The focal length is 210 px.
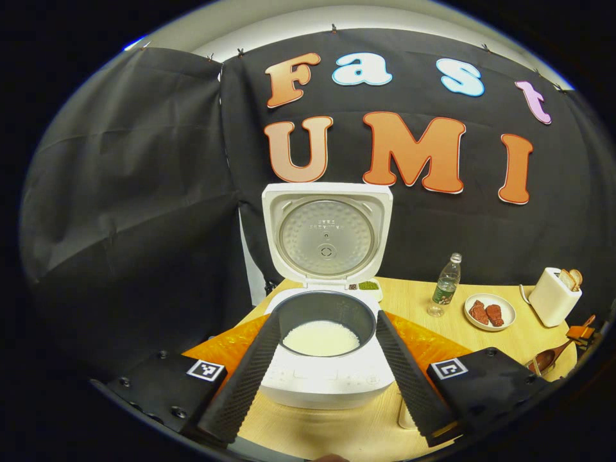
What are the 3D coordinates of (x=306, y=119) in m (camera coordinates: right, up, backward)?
(-0.015, 0.501, -0.705)

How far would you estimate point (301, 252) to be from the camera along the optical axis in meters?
0.427

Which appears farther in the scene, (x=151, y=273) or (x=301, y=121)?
(x=301, y=121)

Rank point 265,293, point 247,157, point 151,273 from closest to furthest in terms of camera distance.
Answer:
point 151,273
point 247,157
point 265,293

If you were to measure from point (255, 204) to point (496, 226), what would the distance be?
107.5 centimetres

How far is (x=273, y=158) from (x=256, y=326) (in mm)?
868

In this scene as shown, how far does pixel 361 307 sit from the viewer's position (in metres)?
0.378

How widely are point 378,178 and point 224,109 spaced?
88.8 centimetres

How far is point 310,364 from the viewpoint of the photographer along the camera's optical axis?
0.242 m

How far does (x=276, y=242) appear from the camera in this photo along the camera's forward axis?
41.9 cm

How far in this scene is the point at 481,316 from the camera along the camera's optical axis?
39.0 cm

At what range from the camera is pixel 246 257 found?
1.165 metres

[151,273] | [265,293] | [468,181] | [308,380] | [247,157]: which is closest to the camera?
[308,380]

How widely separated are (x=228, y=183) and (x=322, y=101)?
62.3 cm

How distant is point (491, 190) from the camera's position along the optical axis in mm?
453

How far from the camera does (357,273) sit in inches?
16.90

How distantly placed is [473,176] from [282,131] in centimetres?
76.4

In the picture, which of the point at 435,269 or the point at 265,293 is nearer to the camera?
the point at 435,269

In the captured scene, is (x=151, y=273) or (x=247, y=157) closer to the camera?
(x=151, y=273)

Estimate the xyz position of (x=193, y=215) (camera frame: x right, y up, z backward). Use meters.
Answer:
(-0.477, 0.071, -0.758)

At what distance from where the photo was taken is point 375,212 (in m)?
0.342

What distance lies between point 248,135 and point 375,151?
632 millimetres

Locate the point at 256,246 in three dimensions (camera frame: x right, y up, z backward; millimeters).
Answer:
(-279, -92, -1092)
